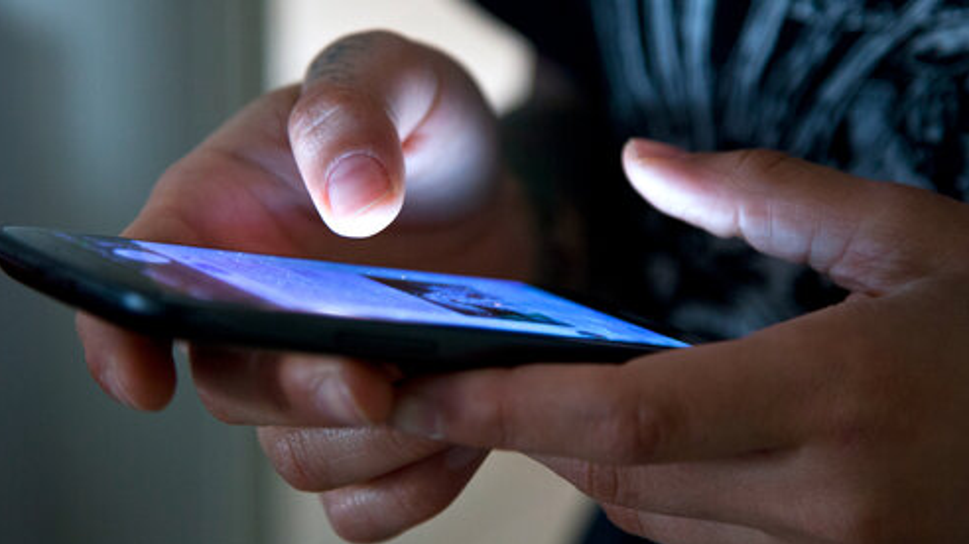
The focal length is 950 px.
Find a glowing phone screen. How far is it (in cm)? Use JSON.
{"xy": [377, 290], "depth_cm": 17.9}
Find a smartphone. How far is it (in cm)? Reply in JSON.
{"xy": [318, 304], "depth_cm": 14.2}
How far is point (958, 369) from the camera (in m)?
0.149
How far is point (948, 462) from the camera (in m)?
0.149
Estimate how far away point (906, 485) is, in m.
0.147
